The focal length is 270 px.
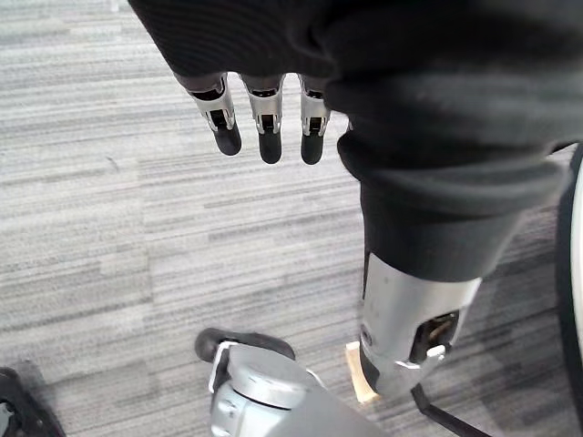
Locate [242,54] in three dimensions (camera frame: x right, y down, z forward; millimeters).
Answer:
(-16, -49, 78)

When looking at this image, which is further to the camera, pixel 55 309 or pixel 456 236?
pixel 55 309

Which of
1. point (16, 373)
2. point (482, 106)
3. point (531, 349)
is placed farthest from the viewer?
point (531, 349)

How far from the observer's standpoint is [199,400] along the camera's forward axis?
0.509m

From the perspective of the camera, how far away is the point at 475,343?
2.033ft

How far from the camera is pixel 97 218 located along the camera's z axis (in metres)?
0.557

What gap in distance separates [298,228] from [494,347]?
1.706 feet

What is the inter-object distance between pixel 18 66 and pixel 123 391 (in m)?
0.737

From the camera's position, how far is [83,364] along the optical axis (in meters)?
0.492

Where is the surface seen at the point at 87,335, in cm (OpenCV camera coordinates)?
(-38.7, 19.8, 50.4)

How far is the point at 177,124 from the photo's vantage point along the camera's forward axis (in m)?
0.637

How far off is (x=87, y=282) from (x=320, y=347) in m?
0.467

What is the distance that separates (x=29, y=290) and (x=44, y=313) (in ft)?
0.169

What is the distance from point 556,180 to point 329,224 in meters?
0.573

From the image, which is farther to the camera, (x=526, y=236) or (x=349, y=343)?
(x=526, y=236)

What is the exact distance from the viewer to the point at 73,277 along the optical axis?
52.3cm

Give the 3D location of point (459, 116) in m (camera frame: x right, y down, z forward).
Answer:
(0.028, -0.019, 0.048)

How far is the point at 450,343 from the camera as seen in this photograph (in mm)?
95

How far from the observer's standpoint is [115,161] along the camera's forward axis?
59.1 centimetres

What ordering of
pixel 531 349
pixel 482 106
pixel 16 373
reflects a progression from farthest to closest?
pixel 531 349 → pixel 16 373 → pixel 482 106

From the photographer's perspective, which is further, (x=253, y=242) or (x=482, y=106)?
(x=253, y=242)

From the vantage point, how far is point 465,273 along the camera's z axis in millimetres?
73
